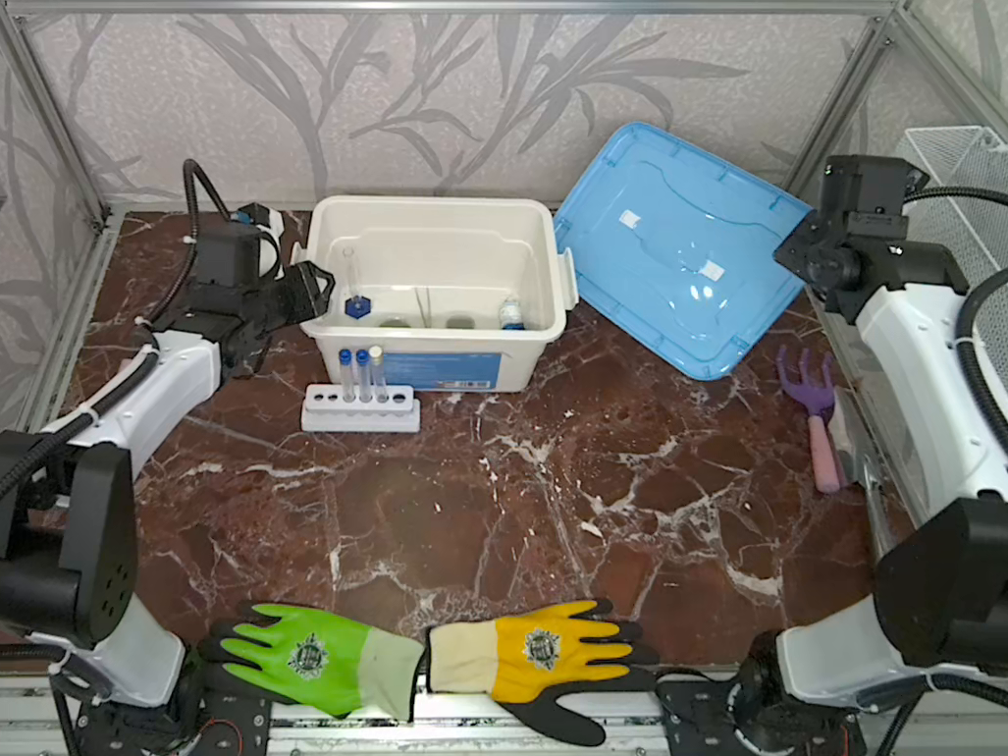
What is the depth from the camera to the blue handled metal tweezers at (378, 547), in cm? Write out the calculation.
Physical size ≈ 12.6 cm
Edge pixels: (345, 590), (410, 504)
Apparent size = sqrt((410 - 345)^2 + (590 - 504)^2) = 108 px
Focal length ≈ 720 px
Depth = focal length * physical size / apparent size = 720 * 12.6 / 108 = 84.0 cm
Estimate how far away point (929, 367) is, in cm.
50.5
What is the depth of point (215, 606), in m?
0.839
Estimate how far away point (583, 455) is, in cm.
96.2
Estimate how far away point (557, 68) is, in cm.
108.9
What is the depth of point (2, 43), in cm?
99.7
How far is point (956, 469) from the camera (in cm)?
46.0
